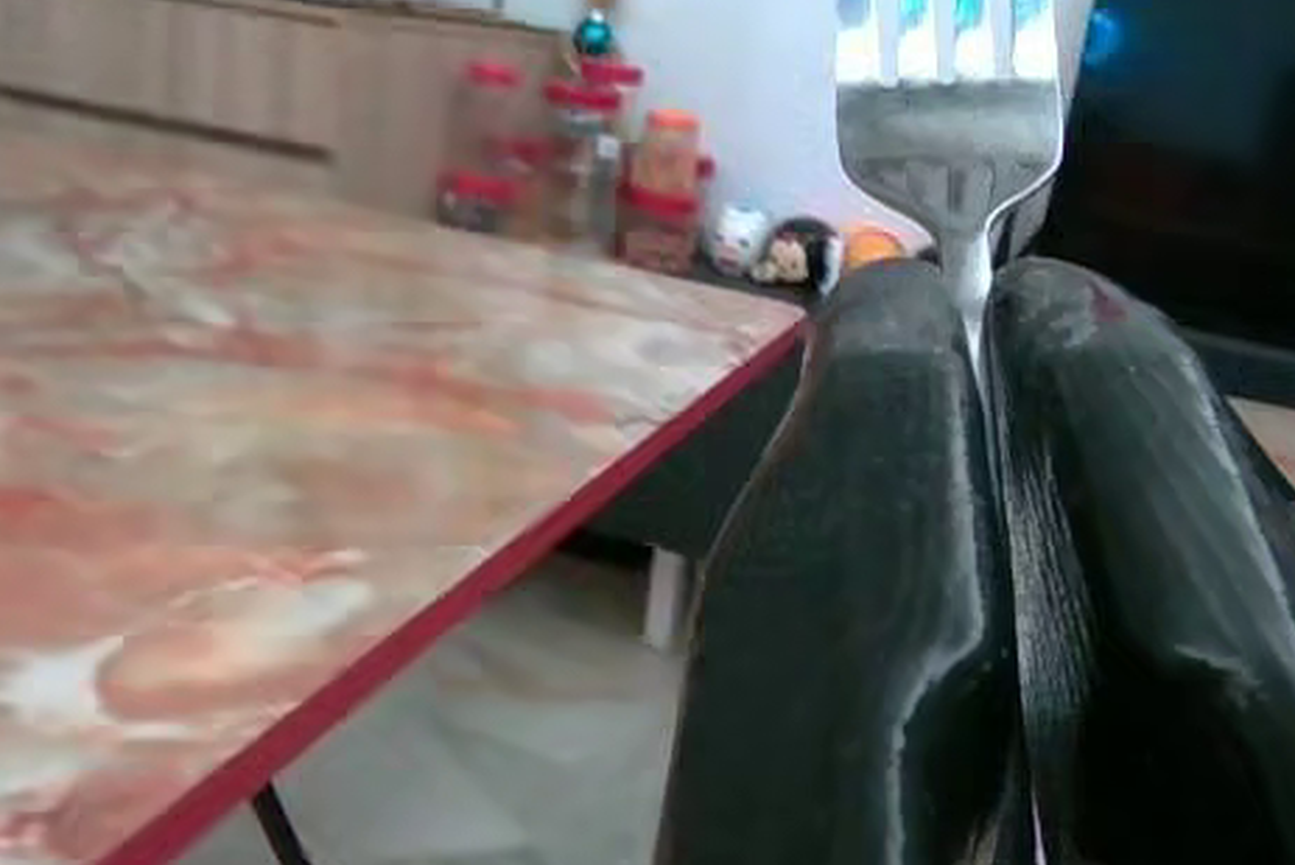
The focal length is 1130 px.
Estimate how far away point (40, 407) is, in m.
0.474
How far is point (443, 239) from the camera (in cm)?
93.6
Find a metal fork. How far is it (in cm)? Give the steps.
Position in the image: (957, 149)
Edge pixels: (836, 80), (1056, 62)
Size in the image = sqrt((1056 - 836)**2 + (80 - 62)**2) = 221 px
True size ~ 2.2 cm
Distance from the camera = focal length * true size / size in the image = 1130 * 2.2 / 221 = 11.2 cm
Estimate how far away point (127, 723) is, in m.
0.291
